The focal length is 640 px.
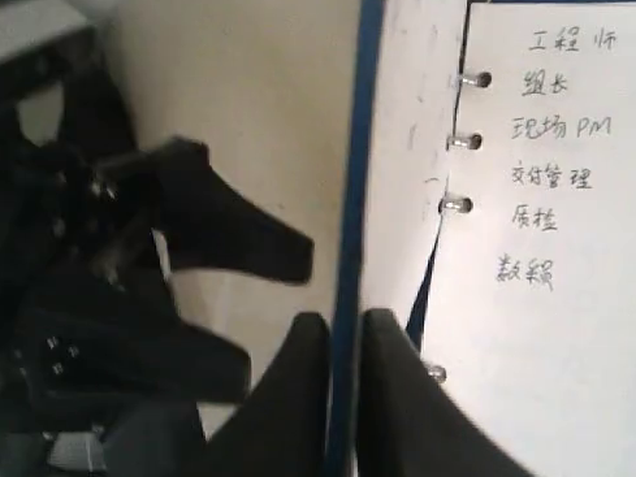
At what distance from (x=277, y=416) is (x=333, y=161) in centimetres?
30.0

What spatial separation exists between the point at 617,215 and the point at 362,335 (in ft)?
0.47

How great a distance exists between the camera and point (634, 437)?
8.23 inches

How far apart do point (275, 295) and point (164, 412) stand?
0.428ft

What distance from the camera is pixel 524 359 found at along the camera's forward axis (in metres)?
0.23

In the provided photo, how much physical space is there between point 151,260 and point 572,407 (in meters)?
0.40

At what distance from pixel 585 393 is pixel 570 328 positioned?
2.1 cm

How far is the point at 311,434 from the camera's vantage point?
0.08m

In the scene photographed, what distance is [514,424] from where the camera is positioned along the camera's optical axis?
22.7 centimetres

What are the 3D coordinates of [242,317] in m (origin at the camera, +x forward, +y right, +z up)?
(0.436, -0.050, -0.052)

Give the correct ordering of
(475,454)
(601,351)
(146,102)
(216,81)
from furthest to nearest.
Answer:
(146,102), (216,81), (601,351), (475,454)

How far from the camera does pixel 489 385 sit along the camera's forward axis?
231mm

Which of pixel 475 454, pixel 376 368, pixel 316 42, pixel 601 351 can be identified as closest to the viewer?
pixel 475 454

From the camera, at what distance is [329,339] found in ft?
0.34

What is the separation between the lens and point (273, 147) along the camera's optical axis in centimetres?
43.2

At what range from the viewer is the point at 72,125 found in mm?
593

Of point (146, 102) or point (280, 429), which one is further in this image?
point (146, 102)

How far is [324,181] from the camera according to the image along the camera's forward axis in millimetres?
379

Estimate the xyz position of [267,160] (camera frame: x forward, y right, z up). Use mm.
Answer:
(437, -35, 53)

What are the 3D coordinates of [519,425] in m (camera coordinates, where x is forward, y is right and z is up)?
(0.226, 0.070, -0.064)

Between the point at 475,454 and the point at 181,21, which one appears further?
the point at 181,21

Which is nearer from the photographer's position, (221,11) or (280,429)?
(280,429)

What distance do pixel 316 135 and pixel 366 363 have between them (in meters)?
0.30
